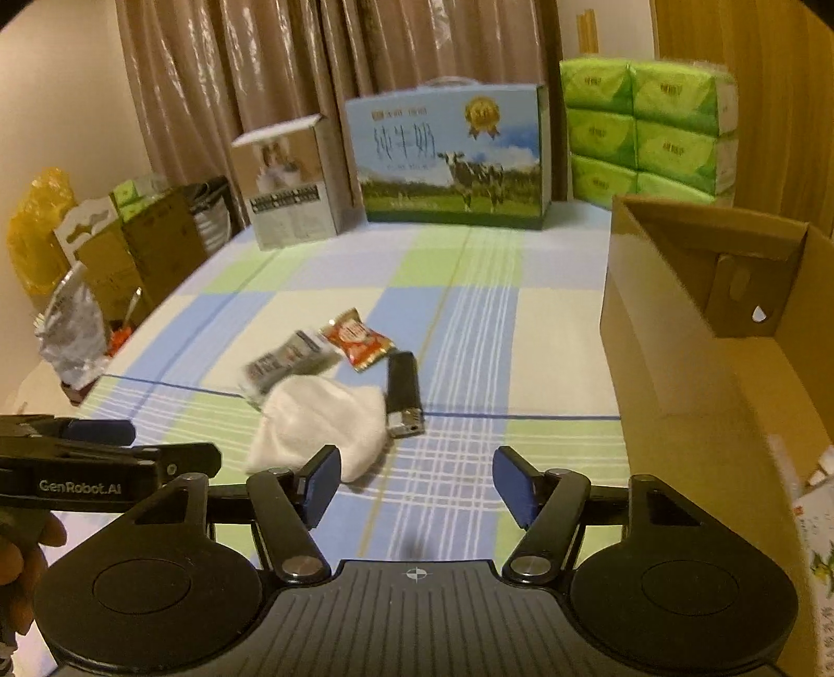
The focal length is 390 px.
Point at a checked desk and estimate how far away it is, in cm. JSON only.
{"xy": [468, 292], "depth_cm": 41.3}
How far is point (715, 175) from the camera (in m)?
0.35
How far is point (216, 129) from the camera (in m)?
1.29
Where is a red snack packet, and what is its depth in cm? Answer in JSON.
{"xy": [356, 337], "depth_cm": 35.4}
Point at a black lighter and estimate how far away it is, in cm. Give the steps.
Location: (404, 396)
Opposite edges: (385, 396), (419, 391)
Span in the image = √((419 - 385)² + (396 - 391)²) = 34 px
Actual span ≈ 2.7 cm
Distance from the camera = focal length × actual span / span in the image = 390 × 2.7 / 34 = 31.0 cm
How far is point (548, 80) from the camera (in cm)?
105.0
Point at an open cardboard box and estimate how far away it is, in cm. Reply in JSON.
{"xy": [673, 322], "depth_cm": 15.5}
